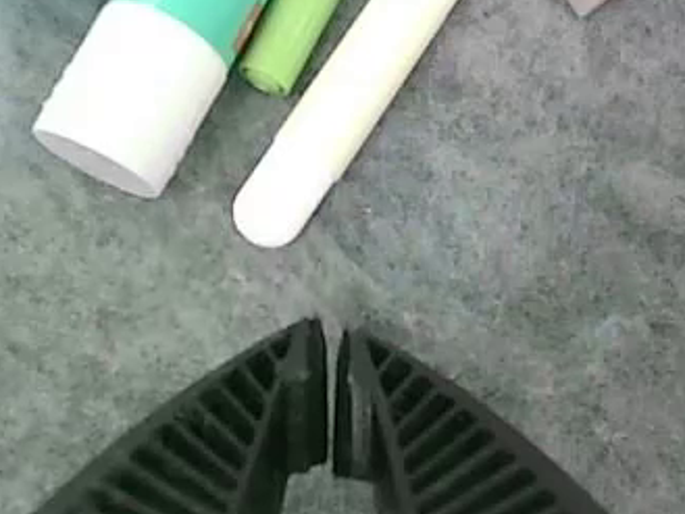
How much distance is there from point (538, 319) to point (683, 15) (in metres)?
0.067

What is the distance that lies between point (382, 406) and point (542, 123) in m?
0.072

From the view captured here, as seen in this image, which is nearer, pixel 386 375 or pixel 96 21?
pixel 386 375

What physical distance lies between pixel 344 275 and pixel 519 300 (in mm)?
31

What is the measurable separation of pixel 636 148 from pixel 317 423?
0.083 meters

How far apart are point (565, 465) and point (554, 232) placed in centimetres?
3.9

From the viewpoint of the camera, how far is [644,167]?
0.549 ft

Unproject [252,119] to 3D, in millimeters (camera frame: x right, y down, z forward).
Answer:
(-15, -22, 153)

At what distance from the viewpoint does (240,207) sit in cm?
14.8

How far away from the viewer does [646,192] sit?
167mm

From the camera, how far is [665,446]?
161mm

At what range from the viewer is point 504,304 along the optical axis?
158mm

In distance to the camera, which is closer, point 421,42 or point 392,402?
point 392,402

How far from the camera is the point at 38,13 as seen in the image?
148mm

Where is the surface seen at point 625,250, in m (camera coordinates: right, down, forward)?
(0.050, -0.001, 0.164)

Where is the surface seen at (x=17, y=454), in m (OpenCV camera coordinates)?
(-0.046, 0.028, 0.140)

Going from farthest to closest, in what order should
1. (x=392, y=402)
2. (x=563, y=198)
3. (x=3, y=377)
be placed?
(x=563, y=198)
(x=3, y=377)
(x=392, y=402)

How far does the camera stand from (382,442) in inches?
4.39

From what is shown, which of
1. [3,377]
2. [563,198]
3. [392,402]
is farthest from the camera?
[563,198]

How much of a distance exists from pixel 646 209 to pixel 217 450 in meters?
0.094

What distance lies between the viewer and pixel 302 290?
151mm

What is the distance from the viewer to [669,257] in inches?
6.53

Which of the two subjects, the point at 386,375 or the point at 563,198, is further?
the point at 563,198
